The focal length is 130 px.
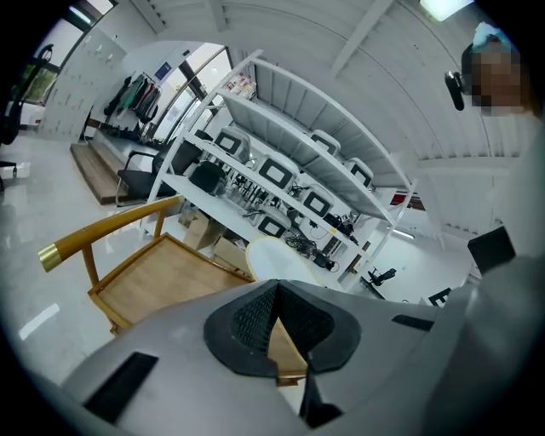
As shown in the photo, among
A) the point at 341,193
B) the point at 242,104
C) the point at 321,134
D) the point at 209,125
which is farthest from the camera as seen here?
the point at 209,125

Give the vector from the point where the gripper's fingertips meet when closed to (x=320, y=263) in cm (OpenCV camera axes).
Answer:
(49.9, 45.6, 123.2)

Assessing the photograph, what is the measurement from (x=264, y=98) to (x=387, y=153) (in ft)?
4.54

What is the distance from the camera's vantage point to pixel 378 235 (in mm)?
4264

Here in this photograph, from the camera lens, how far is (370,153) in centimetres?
100.7

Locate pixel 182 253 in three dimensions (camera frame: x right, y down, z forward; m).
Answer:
(-0.290, 0.112, 0.348)

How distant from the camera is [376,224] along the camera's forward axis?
1.40 m

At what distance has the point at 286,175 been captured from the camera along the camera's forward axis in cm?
94.0

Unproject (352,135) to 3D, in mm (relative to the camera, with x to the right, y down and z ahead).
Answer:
(712, -757, 965)

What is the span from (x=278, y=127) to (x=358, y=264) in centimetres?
552.4

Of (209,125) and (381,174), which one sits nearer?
(381,174)

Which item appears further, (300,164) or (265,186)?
(300,164)

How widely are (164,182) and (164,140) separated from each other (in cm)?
410.0

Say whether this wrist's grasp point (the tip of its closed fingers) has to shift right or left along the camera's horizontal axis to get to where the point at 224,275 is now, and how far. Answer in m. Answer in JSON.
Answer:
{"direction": "left", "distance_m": 0.173}

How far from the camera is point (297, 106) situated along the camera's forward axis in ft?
3.35

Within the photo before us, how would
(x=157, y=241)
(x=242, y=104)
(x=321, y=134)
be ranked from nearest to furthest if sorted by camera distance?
1. (x=157, y=241)
2. (x=242, y=104)
3. (x=321, y=134)

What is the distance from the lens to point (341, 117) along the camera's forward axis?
854 mm

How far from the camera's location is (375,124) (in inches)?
51.62

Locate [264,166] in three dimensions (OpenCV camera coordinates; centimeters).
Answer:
(-7.7, -38.1, 91.6)

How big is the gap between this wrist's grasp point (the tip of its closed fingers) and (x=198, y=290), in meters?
0.30

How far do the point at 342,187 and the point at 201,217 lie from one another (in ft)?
4.35

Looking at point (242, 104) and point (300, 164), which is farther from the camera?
point (300, 164)

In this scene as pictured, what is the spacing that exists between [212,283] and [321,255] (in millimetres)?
1259

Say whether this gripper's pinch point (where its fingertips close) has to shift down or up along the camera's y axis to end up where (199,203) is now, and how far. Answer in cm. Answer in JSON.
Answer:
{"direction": "up", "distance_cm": 15.4}

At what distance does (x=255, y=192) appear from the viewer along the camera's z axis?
5.25 meters

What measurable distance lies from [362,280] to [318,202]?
15.850ft

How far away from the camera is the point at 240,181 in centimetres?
592.8
